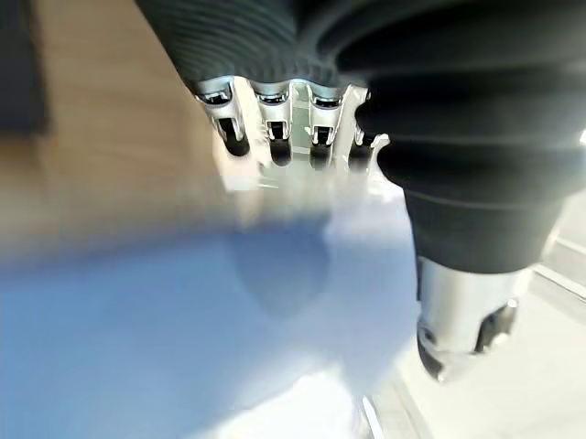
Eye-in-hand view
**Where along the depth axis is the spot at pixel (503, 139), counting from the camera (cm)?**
Close to 4.9 cm.

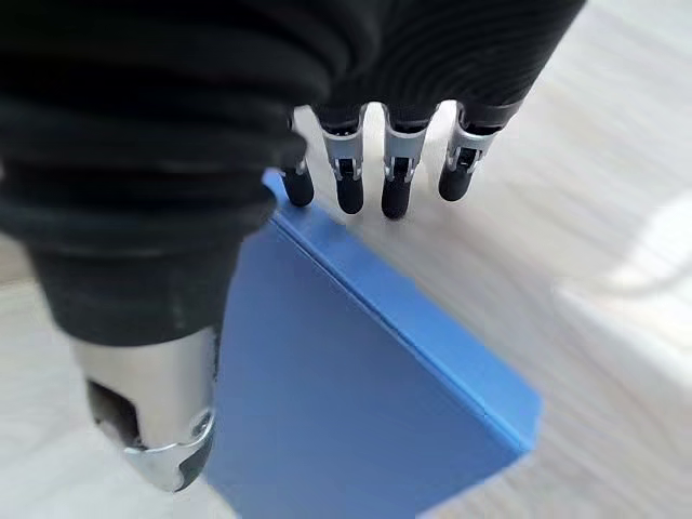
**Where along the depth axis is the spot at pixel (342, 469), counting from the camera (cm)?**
Close to 17.4 cm.

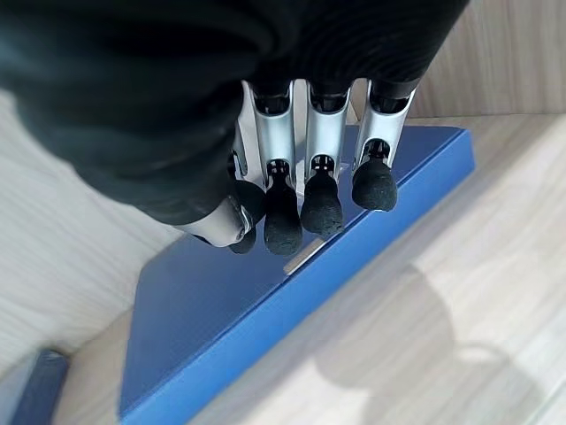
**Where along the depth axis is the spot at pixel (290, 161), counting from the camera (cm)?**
Close to 12.0 cm.

